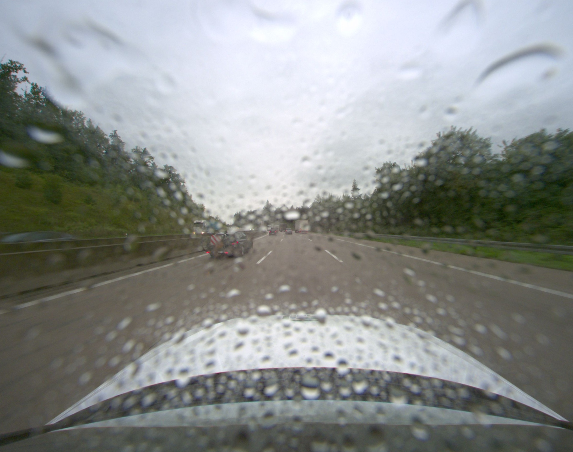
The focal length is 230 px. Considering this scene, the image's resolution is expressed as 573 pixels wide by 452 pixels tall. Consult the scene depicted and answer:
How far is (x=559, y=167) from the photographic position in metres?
13.6

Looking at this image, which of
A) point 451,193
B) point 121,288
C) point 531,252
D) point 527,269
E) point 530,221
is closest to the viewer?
point 121,288

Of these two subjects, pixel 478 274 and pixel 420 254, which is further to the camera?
pixel 420 254

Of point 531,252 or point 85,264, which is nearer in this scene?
point 85,264

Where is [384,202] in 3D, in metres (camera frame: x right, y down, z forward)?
(13.72, -3.18, 31.63)

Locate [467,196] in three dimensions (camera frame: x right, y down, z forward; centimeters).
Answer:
(1466, -236, 1796)

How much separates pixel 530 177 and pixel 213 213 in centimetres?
2101

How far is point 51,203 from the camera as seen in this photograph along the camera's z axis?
35.9 m

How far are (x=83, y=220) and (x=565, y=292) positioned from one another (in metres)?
49.8

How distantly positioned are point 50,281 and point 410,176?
3307cm

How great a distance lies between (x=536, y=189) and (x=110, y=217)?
5531 centimetres

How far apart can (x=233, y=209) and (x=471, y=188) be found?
19.0m

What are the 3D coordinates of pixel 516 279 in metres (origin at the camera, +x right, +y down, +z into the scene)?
(6.34, 1.47, 6.02)

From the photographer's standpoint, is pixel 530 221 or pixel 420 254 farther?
pixel 530 221

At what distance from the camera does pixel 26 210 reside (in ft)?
102

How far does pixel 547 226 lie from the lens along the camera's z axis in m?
12.2

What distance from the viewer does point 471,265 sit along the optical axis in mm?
8391

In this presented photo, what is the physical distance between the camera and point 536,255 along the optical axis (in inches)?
364

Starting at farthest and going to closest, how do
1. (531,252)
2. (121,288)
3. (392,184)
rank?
(392,184), (531,252), (121,288)

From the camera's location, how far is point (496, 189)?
50.3ft

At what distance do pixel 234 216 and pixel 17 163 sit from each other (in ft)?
244

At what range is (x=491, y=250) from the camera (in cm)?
1097

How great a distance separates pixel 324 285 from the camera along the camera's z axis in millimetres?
5875
